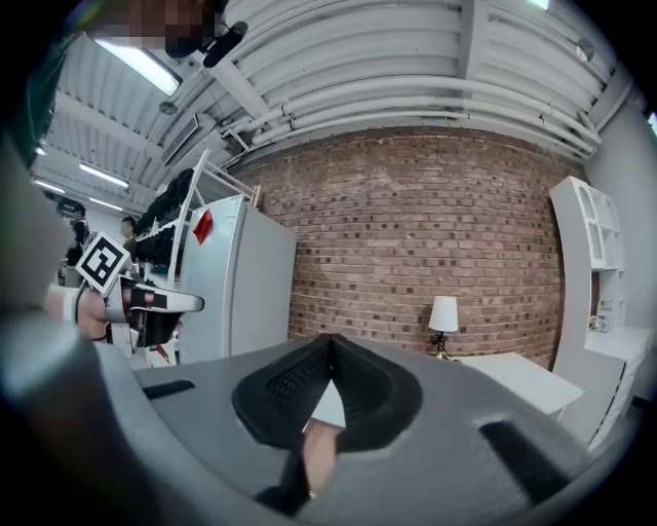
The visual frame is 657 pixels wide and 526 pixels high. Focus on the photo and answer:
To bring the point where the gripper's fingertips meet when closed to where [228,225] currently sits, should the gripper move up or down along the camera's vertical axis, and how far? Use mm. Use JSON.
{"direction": "up", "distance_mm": 198}

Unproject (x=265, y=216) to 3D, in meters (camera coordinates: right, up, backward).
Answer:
(-0.353, 0.227, -0.789)

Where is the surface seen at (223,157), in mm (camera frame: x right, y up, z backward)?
(-1367, 1282, -1536)

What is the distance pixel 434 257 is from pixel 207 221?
4.247 ft

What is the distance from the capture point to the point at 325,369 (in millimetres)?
94

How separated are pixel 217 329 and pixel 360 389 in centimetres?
73.6

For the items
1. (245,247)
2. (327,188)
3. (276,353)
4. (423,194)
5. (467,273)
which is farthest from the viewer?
(327,188)

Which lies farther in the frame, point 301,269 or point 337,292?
point 301,269

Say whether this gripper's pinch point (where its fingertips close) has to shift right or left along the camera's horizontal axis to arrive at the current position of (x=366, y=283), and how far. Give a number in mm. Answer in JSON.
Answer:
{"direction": "right", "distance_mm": 244}

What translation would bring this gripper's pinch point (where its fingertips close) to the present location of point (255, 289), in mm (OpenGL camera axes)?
(-377, -106, -630)

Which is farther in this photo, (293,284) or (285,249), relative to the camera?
(293,284)

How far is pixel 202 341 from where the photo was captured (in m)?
0.58

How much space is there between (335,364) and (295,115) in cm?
175.3

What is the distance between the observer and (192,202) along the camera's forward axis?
109.1cm

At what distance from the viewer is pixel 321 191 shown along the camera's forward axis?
1.20 m

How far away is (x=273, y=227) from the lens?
2.826 feet

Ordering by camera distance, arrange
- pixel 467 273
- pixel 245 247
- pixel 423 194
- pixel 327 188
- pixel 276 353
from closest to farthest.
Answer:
1. pixel 276 353
2. pixel 245 247
3. pixel 467 273
4. pixel 423 194
5. pixel 327 188

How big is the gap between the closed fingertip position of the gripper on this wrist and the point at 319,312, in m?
1.00

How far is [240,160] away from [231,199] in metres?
1.66

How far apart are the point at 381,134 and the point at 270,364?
162.6cm

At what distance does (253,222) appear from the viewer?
708mm

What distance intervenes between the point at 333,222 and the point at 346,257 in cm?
28.4

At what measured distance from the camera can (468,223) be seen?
0.80 meters

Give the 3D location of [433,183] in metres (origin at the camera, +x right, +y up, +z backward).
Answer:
(0.733, 0.529, -0.914)

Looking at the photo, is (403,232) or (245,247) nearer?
(245,247)

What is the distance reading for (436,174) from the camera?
2.997 feet

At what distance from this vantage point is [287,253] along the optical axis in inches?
40.25
